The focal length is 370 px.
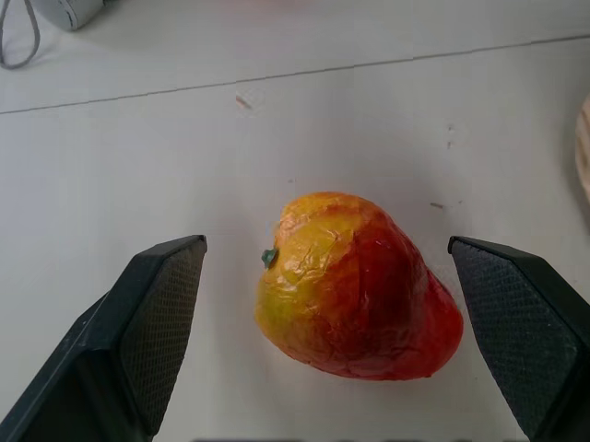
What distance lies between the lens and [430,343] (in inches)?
4.10

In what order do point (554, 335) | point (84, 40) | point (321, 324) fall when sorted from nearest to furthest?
point (554, 335) < point (321, 324) < point (84, 40)

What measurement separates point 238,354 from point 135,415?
5.1 cm

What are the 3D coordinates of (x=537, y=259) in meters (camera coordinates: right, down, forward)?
(0.051, 0.008, 0.076)

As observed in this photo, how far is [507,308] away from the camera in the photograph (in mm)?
76

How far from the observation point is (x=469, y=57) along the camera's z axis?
0.196 meters

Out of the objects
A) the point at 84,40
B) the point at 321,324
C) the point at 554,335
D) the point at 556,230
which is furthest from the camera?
the point at 84,40

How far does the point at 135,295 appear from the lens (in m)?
0.066

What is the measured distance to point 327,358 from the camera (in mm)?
97

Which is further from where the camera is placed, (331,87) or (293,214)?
(331,87)

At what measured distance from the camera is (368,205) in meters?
0.107

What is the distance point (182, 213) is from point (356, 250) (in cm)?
9.1

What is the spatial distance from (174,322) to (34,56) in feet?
0.738

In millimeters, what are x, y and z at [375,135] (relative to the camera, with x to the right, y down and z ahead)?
(39, -42, 175)

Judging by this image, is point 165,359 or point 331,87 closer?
point 165,359

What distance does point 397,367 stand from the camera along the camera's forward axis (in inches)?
4.03

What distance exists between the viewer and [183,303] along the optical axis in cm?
8.7

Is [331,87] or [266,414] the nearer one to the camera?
[266,414]

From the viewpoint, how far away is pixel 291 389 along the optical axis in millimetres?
117

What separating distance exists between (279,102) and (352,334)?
0.440 ft

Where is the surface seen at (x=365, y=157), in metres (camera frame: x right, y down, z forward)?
(0.033, -0.031, 0.169)

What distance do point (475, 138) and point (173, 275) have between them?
0.154 metres
